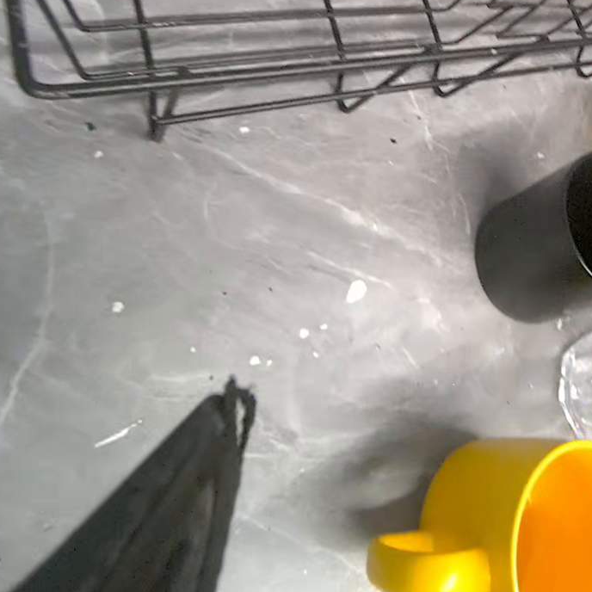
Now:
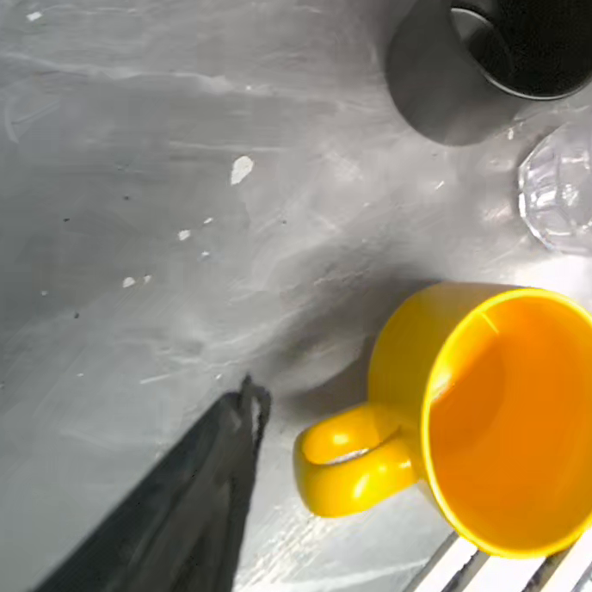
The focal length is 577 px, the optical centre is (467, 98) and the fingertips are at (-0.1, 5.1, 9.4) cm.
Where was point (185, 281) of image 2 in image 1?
[295, 374]
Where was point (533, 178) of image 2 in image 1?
[576, 367]
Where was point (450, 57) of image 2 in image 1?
[555, 243]
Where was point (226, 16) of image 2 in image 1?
[370, 167]
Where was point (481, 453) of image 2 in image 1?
out of view
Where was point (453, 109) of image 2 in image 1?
[525, 288]
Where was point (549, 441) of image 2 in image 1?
out of view
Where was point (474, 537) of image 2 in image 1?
out of view
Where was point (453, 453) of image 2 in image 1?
out of view
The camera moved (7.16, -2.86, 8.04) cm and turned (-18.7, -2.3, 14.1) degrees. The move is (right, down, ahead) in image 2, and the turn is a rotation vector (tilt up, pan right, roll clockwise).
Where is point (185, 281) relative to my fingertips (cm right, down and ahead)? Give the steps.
Match in image 1: (295, 374)
Lens distortion: small
With the camera's turn undone = (295, 374) rotated by (18.7, 2.3, -14.1) degrees = (378, 194)
Disparity in x = 378 - 185 = 193 px
Pixels from centre = 378 - 467 = -89 px
Depth = (focal length * move right - pixels from centre * move ahead) / disparity = (577 * 7.16 - (-89) * 8.04) / 193 = (4131.32 - (-715.56)) / 193 = 4846.88 / 193 = 25.1 cm
Right of the camera ≈ -12.2 cm
Down from the camera ≈ 7.5 cm
From the fingertips = (right, down, depth) - fingertips = (-12.2, 7.5, 25.1) - (-0.1, 5.1, 9.4) = (-12.1, 2.4, 15.7) cm
Would the fingertips close on that exact spot? no
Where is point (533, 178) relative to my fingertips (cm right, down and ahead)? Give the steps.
Match in image 1: (576, 367)
Lens distortion: small
With the camera's turn undone = (576, 367) rotated by (18.7, 2.3, -14.1) degrees = (626, 131)
Disparity in x = 626 - 533 = 93 px
Pixels from centre = 626 - 467 = 159 px
Depth = (focal length * move right - pixels from centre * move ahead) / disparity = (577 * 7.16 - 159 * 8.04) / 93 = (4131.32 - 1278.36) / 93 = 2852.96 / 93 = 30.7 cm
Right of the camera ≈ 3.5 cm
Down from the camera ≈ 4.0 cm
From the fingertips = (right, down, depth) - fingertips = (3.5, 4.0, 30.7) - (-0.1, 5.1, 9.4) = (3.6, -1.1, 21.3) cm
Would the fingertips close on that exact spot? no
